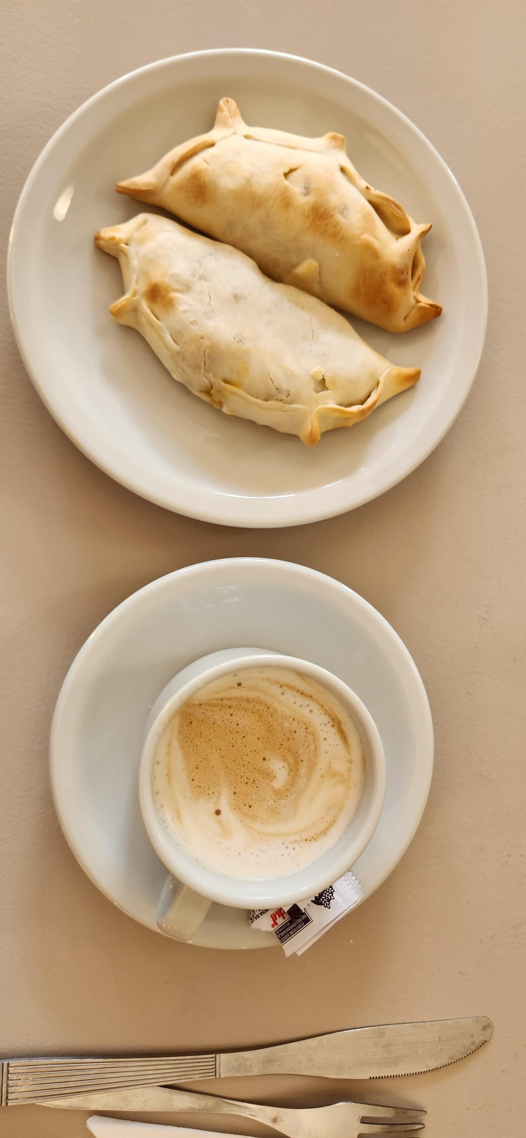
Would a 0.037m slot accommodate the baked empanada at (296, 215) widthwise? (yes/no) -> no
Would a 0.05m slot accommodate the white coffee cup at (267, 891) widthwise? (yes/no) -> no
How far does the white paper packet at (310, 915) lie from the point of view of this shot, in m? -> 0.361m from the camera.
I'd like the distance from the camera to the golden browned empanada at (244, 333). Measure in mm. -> Its depth is about 366mm.
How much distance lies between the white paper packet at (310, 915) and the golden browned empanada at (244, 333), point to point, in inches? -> They're about 9.3in apart.
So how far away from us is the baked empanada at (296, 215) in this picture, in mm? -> 370mm, roughly.
